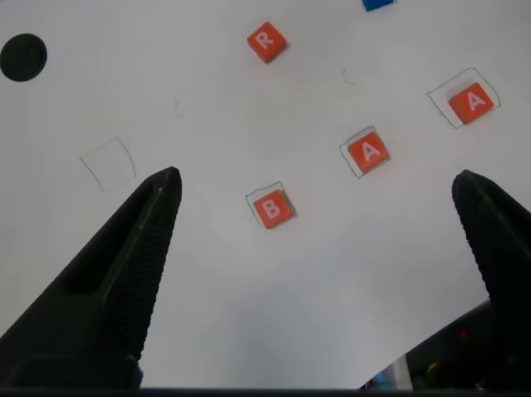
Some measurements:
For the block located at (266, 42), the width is 3.2 cm.
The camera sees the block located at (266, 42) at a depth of 38.0 cm.
